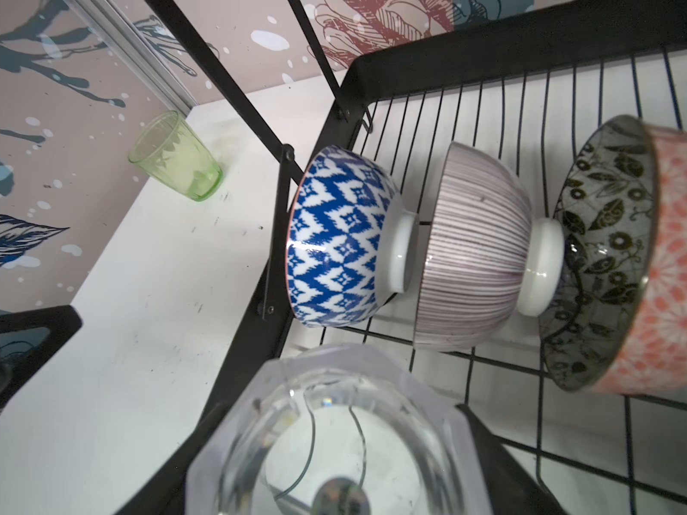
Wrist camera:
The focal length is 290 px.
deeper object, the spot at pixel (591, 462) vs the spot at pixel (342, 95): The spot at pixel (342, 95).
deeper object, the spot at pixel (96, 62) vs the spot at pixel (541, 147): The spot at pixel (96, 62).
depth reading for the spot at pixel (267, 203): 360 mm.
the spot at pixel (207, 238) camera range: 379 mm.
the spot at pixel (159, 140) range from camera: 396 mm.
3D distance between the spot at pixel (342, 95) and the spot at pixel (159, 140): 279 mm.
